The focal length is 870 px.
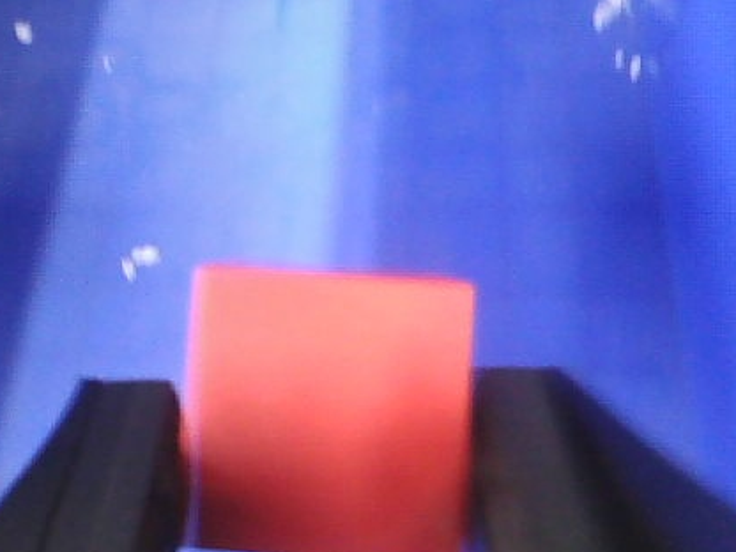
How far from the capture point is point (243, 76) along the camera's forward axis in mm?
385

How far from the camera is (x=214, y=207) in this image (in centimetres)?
35.7

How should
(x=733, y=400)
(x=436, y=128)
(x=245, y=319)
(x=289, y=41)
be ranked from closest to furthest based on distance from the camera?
(x=245, y=319), (x=733, y=400), (x=436, y=128), (x=289, y=41)

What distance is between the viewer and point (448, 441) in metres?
0.106

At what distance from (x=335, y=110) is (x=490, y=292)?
107 millimetres

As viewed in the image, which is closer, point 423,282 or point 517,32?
point 423,282

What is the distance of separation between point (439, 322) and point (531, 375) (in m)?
0.013

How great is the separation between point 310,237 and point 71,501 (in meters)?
0.266

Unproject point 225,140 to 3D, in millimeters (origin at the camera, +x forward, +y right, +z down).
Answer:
(371, -62, -58)

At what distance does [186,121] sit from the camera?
37.7cm

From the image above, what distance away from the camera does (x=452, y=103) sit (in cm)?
37.1

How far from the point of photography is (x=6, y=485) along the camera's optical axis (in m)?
0.319

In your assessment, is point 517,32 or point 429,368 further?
point 517,32

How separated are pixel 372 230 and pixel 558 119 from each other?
9.2cm

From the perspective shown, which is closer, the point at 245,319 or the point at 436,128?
the point at 245,319

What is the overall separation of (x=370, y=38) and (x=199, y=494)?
1.027 ft

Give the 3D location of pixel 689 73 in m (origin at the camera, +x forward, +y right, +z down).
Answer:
(0.336, 0.121, -0.077)

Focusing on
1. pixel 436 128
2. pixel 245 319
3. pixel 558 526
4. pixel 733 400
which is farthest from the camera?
pixel 436 128

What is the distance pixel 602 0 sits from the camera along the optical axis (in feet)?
1.276

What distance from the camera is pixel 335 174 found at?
0.360 m

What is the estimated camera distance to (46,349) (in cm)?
33.5

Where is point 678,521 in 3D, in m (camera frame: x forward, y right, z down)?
(0.080, 0.027, 0.021)

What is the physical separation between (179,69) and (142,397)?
1.029 feet
